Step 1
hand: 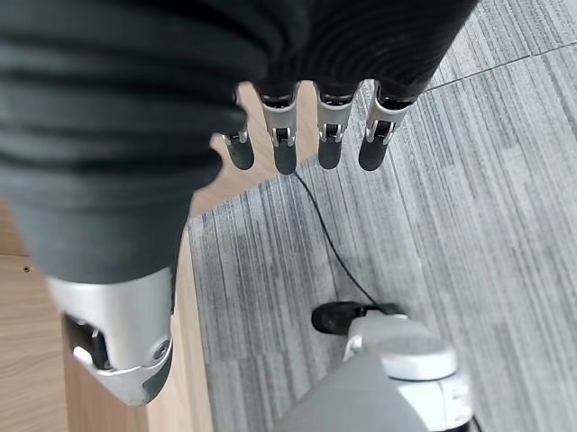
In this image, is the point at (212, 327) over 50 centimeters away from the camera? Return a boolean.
True

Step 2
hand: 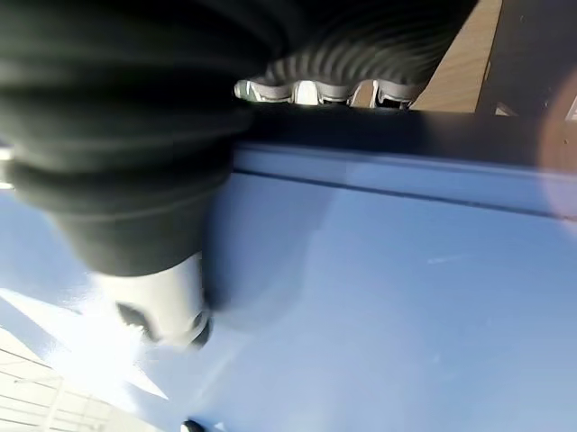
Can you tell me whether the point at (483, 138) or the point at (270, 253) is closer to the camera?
The point at (483, 138).

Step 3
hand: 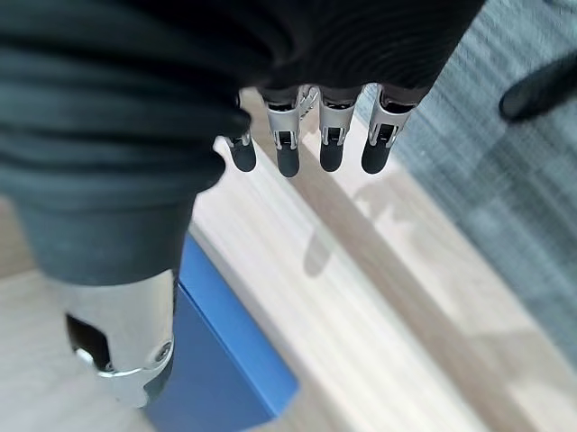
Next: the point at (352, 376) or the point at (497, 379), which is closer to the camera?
The point at (497, 379).

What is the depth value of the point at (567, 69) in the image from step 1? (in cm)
About 52.7 centimeters.

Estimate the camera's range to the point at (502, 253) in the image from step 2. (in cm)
About 7.2 centimeters.

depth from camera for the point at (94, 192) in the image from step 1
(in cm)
About 7.3 centimeters.

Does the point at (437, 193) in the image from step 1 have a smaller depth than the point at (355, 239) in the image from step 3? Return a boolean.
False

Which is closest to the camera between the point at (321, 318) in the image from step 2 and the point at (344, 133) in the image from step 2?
The point at (344, 133) in the image from step 2.

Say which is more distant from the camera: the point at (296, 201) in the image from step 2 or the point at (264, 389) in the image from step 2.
The point at (264, 389) in the image from step 2.

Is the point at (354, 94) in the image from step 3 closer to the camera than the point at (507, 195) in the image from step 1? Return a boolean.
True

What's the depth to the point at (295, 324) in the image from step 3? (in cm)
About 30.0 centimeters.

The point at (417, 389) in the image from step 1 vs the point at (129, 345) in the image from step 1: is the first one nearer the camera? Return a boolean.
False

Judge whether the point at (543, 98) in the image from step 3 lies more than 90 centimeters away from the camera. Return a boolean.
False

